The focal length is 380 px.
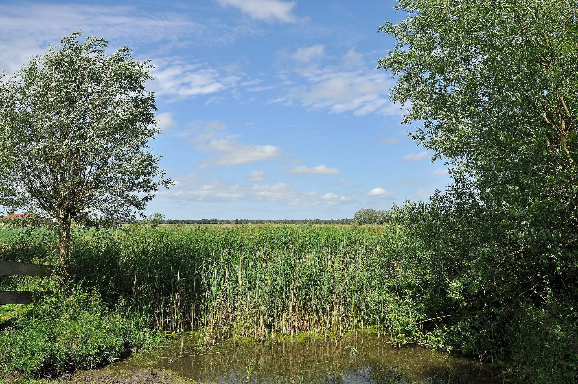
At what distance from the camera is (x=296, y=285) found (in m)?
8.68

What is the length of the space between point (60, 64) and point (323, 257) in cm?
744

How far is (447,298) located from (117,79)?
835 cm

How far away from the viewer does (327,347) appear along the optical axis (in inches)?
305

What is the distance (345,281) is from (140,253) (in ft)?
17.5

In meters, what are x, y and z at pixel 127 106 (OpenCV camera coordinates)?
(-3.53, -1.87, 8.25)

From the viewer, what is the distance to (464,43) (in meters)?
6.08

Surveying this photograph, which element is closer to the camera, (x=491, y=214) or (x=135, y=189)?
(x=491, y=214)

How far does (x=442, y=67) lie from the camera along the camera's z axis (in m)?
6.49

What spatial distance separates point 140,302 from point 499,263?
292 inches

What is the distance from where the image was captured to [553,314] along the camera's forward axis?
555 centimetres

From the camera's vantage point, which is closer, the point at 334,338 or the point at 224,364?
the point at 224,364

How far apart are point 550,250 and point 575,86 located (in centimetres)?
221

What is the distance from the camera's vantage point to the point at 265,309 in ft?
27.1

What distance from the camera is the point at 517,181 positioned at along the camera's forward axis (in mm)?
5262

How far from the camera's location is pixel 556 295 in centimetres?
595

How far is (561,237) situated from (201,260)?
7.82 m

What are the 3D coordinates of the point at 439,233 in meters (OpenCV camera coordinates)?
(2.61, 0.71, 6.52)

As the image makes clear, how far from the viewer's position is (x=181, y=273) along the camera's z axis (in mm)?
9430

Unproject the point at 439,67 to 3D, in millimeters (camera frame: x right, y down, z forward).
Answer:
(2600, -2147, 6504)

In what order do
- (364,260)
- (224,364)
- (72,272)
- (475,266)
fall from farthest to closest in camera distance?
(364,260) > (72,272) > (224,364) > (475,266)

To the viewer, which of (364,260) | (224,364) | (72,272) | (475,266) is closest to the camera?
(475,266)

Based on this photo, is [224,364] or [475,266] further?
[224,364]
